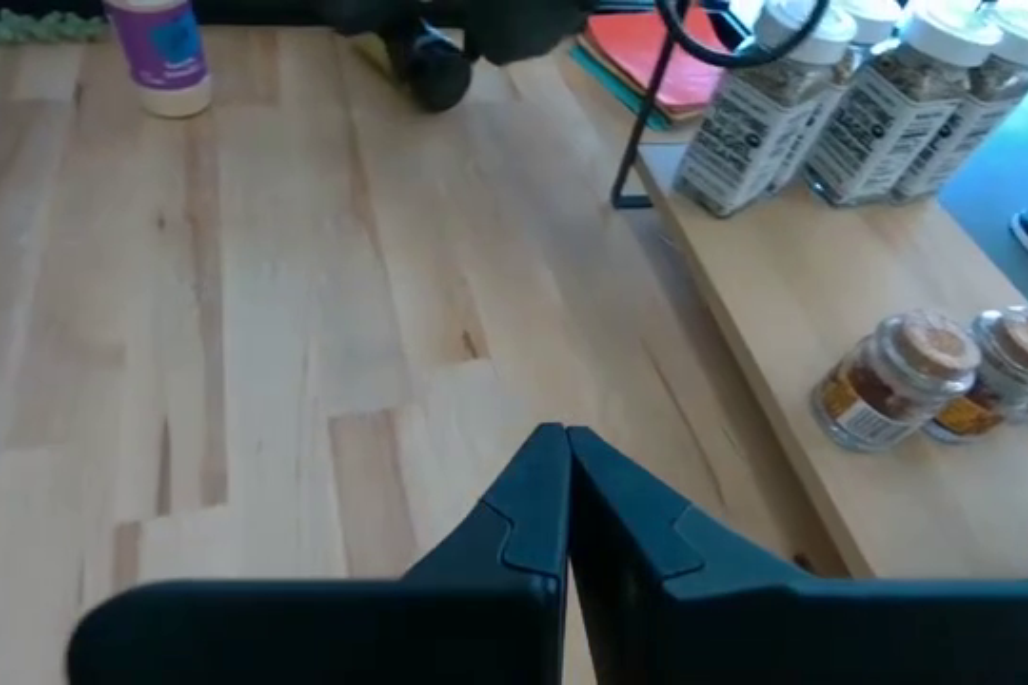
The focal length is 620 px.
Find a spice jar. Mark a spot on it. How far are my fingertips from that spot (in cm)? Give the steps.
Where the fingertips would meet: pixel (567, 449), depth ≈ 10.9 cm
Spice jar: pixel (905, 371), depth ≈ 23.9 cm
Ahead = object depth − fingertip depth = 23.9 − 10.9 = 13.0 cm
Right of the fingertips ≈ 14.5 cm
Down from the fingertips ≈ -0.8 cm
Straight-line distance = √(ahead² + right² + down²) = √(13.0² + 14.5² + (-0.8)²) = 19.5 cm
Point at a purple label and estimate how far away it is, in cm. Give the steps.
Position in the image: (160, 37)
Opposite edges: (125, 51), (199, 33)
Size in the image = √((199 − 125)² + (51 − 33)²) = 76 px
Actual size ≈ 4.4 cm
Depth = focal length × actual size / size in the image = 620 × 4.4 / 76 = 35.9 cm
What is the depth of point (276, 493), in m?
0.27
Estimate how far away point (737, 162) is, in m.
0.32
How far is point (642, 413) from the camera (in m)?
0.32
